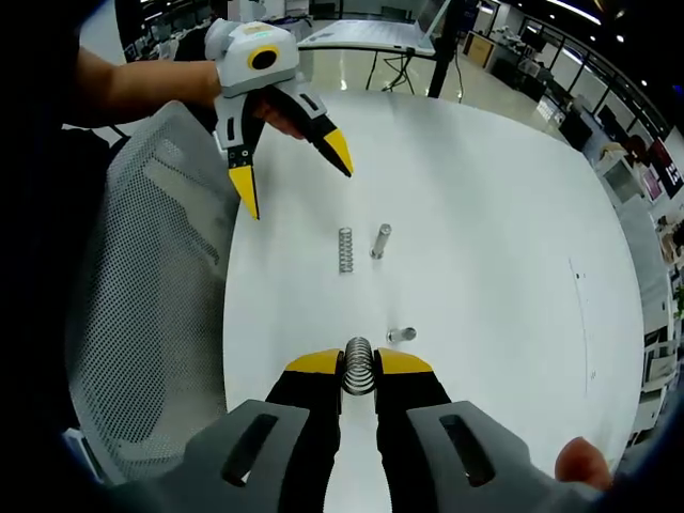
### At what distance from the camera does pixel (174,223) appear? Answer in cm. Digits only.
21.2

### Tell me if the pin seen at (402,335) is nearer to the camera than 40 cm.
Yep

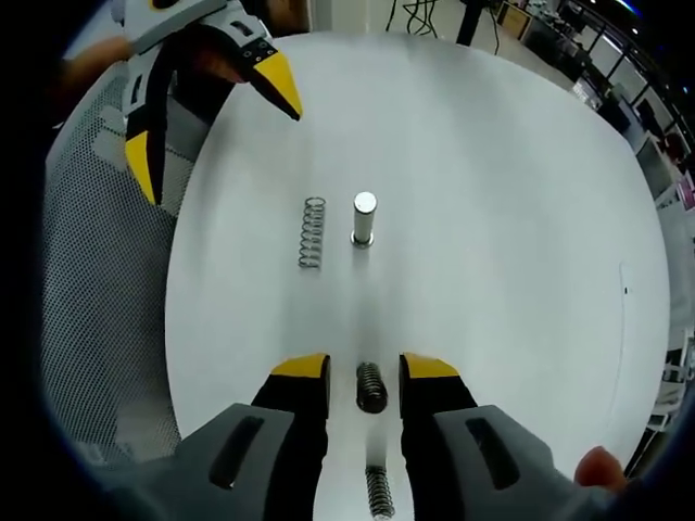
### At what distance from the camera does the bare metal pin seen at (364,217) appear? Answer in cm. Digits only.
11.9

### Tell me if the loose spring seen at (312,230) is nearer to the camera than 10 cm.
Nope

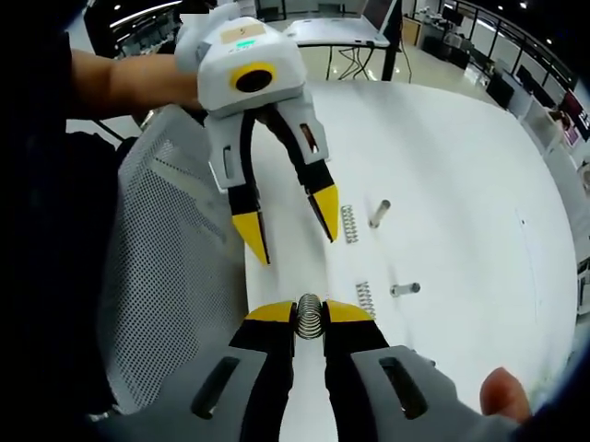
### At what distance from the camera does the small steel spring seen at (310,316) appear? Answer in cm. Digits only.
10.7

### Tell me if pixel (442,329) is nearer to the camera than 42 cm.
Yep

